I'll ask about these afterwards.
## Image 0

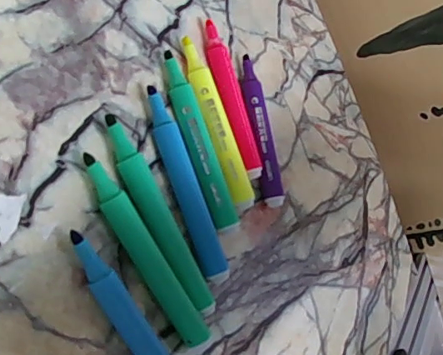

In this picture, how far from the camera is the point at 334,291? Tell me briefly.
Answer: Close to 46.9 cm.
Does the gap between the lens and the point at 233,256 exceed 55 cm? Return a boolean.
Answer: false
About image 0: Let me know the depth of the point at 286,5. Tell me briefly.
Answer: Around 55.8 cm.
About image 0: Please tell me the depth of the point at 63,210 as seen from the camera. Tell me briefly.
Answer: The camera is 25.8 cm from the point at 63,210.
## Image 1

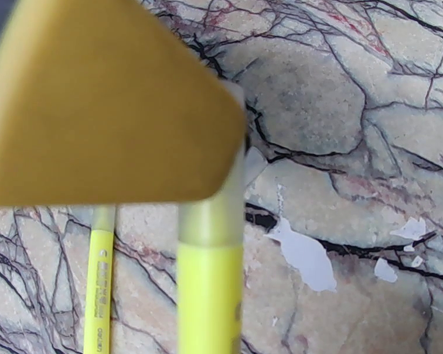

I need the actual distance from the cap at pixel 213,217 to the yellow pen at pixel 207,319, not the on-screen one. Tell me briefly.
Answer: Approximately 2.2 cm.
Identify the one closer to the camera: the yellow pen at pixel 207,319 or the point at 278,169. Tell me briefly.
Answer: Looks like the yellow pen at pixel 207,319.
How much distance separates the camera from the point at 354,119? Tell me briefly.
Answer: Roughly 25.1 cm from the viewpoint.
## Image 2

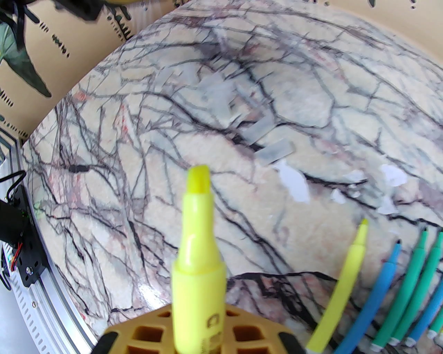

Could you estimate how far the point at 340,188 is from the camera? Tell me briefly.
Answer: Around 18.4 cm.
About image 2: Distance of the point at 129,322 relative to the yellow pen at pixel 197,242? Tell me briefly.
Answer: Looks like 4.3 cm.
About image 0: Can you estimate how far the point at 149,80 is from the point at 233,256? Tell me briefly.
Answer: My estimate is 12.4 cm.
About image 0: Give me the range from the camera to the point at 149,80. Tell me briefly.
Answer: Looks like 33.9 cm.
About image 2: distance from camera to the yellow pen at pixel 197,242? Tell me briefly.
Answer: The yellow pen at pixel 197,242 sits about 5.5 cm away.
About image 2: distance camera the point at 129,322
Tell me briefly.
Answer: The depth is 6.5 cm.
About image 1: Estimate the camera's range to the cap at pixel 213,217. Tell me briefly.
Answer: I'd estimate 8.1 cm.
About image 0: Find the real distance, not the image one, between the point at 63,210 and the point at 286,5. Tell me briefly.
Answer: ~38.4 cm
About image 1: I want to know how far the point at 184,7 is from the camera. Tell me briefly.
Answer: About 36.0 cm.
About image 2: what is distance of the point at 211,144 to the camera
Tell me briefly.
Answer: Around 25.0 cm.
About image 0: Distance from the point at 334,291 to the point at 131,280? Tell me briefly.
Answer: The distance is about 24.0 cm.
